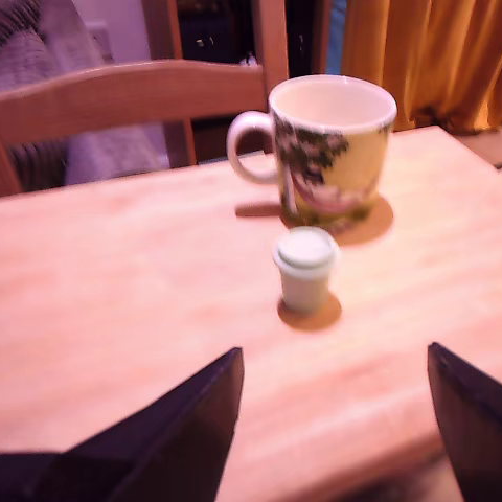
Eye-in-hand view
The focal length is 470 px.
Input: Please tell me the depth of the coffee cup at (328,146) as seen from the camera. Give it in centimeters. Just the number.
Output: 28.4
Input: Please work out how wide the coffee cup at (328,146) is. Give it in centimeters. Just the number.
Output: 10.3
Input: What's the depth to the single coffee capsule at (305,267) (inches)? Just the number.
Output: 9.6
